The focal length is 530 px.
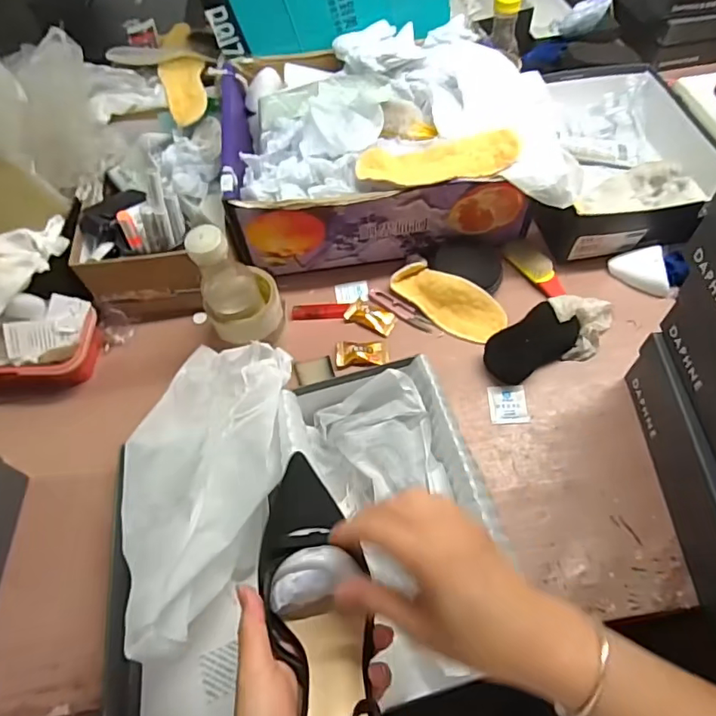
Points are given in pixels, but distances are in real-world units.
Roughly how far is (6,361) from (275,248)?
0.340 metres

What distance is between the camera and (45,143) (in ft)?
2.190

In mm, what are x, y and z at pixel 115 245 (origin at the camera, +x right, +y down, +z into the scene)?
(-300, -141, 667)

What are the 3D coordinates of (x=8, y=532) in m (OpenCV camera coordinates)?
(-0.367, 0.183, 0.586)

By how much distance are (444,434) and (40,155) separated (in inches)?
23.68

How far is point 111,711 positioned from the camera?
1.586 ft

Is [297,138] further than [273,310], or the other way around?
[297,138]

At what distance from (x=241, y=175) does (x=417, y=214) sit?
0.767 feet

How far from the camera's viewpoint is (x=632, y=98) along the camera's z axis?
0.825 m

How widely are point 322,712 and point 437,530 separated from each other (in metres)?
0.129

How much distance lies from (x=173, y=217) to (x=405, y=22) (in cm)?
44.6

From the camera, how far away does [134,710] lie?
1.643 ft

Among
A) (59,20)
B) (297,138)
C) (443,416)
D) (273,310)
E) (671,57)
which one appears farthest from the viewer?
(671,57)

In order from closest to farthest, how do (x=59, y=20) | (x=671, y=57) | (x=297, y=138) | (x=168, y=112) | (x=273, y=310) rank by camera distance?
(x=273, y=310) < (x=297, y=138) < (x=168, y=112) < (x=59, y=20) < (x=671, y=57)

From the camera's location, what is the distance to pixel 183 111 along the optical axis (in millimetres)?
761

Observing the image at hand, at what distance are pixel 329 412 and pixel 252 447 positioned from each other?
0.323 feet

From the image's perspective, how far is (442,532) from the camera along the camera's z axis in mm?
312

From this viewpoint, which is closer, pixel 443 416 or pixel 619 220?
pixel 443 416

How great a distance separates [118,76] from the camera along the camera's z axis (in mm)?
751

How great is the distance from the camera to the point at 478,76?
0.669 meters

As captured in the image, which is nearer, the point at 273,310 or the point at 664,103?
the point at 273,310

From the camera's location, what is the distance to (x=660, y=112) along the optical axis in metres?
0.791

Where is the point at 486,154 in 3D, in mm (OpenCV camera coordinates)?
(158, -252, 634)
